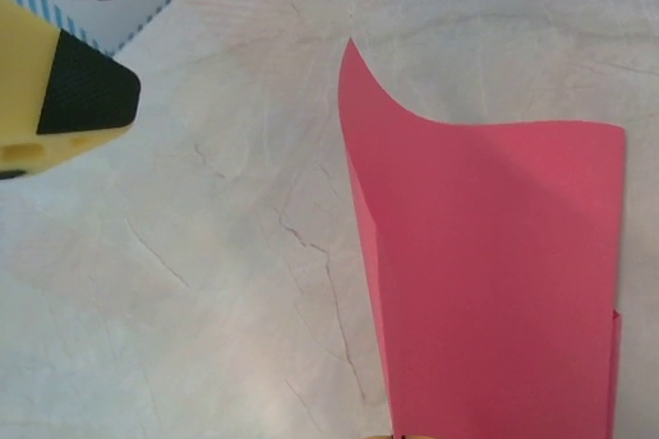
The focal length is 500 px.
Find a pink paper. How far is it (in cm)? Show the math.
Location: (491, 222)
Endpoints: (366, 272), (614, 280)
Apparent span = √((614 - 366)² + (280 - 272)²) = 248 px
True span ≈ 7.5 cm
Depth = focal length × true span / apparent span = 500 × 7.5 / 248 = 15.1 cm
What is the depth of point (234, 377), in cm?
17.4
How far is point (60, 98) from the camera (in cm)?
12.1
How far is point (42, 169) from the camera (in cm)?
13.5
